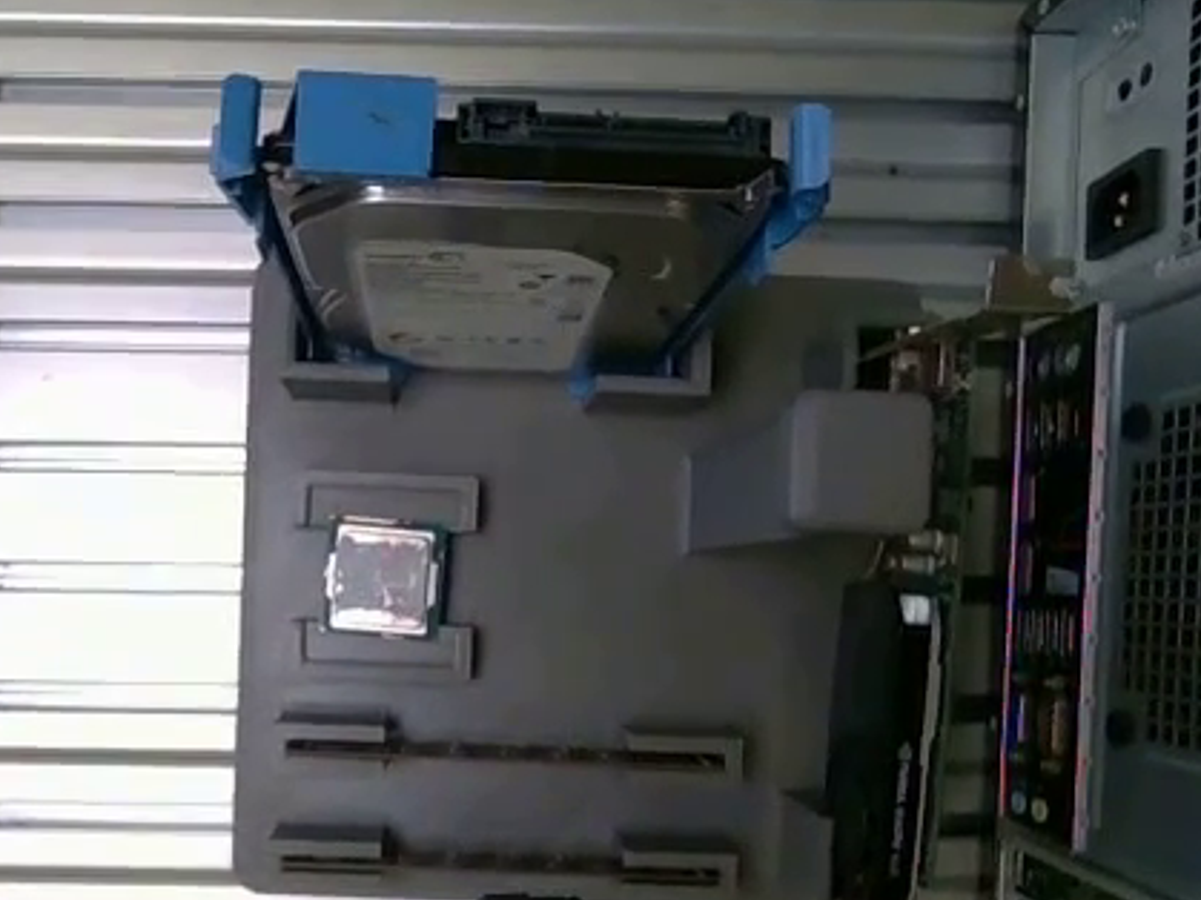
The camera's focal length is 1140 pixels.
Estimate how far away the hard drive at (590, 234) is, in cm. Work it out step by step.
Actual size ~ 11.2 cm
Edge pixels: (243, 212), (781, 247)
Size in pixels = sqrt((781 - 243)**2 + (247 - 212)**2) = 539 px
Distance from the camera = focal length * actual size / size in pixels = 1140 * 11.2 / 539 = 23.7 cm
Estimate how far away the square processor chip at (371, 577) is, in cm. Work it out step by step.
Actual size ~ 3.6 cm
Edge pixels: (328, 574), (442, 582)
Size in pixels = sqrt((442 - 328)**2 + (582 - 574)**2) = 114 px
Distance from the camera = focal length * actual size / size in pixels = 1140 * 3.6 / 114 = 36.0 cm
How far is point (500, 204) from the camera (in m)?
0.221
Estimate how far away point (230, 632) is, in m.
0.372
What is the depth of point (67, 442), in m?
0.371
